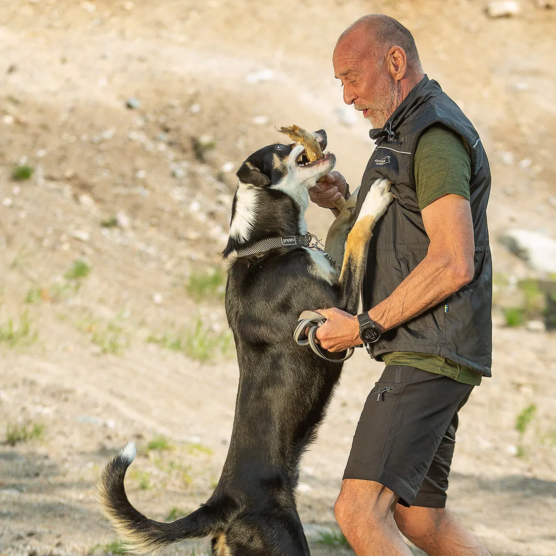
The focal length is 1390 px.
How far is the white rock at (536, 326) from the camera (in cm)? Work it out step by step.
Edge pixels: (524, 326), (545, 327)
Real span: about 24.8 cm
Apparent span = sqrt((545 - 524)^2 + (327 - 326)^2) = 21 px
Depth = focal length * real span / apparent span = 1390 * 24.8 / 21 = 1641.5 cm
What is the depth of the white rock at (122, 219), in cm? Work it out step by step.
Edge pixels: (122, 211), (122, 228)
Real span: about 22.1 cm
Apparent span = 228 - 211 = 17 px
Depth = focal length * real span / apparent span = 1390 * 22.1 / 17 = 1807.0 cm
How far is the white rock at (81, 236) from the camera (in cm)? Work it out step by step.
Edge pixels: (71, 232), (89, 238)
Real span: about 21.9 cm
Apparent span = sqrt((89 - 71)^2 + (238 - 232)^2) = 19 px
Depth = focal length * real span / apparent span = 1390 * 21.9 / 19 = 1602.2 cm
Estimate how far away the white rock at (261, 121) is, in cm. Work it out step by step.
Edge pixels: (252, 120), (269, 120)
Real span: about 24.8 cm
Apparent span = 269 - 252 = 17 px
Depth = focal length * real span / apparent span = 1390 * 24.8 / 17 = 2027.8 cm
